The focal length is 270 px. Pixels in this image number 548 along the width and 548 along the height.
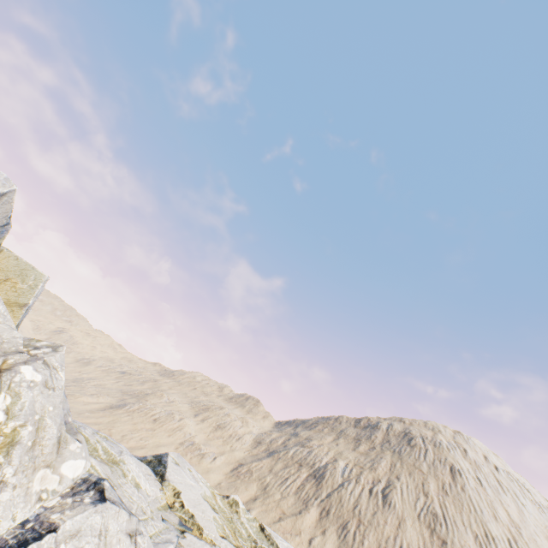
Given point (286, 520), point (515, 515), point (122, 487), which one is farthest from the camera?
point (515, 515)

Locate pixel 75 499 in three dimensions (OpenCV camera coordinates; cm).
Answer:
(-633, 721, 875)

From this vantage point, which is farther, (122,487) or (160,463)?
(160,463)

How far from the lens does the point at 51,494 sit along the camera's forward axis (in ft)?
25.1

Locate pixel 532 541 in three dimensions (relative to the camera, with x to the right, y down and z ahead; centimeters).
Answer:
(4749, 4922, 5041)

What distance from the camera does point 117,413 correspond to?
2793 inches

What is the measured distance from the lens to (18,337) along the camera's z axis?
9977 millimetres

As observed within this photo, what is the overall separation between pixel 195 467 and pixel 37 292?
56.8 meters

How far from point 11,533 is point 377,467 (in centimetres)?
7415

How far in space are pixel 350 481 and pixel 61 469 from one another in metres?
65.5

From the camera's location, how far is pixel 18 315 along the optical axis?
16.1 meters

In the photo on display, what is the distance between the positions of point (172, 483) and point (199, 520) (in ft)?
9.11

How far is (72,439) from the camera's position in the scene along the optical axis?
29.5 ft

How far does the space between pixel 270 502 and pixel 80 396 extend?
5978 centimetres

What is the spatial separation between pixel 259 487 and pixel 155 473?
160ft

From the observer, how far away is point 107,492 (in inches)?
360

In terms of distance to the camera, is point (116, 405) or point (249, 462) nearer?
point (249, 462)

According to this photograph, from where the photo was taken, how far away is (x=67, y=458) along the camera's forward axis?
335 inches

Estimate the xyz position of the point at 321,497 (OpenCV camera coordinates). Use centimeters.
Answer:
(924, 4352, 5325)

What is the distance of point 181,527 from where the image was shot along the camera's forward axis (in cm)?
1446

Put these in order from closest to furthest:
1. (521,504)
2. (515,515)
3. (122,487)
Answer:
1. (122,487)
2. (515,515)
3. (521,504)

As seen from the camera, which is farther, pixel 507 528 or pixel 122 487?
pixel 507 528

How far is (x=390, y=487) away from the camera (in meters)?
56.3
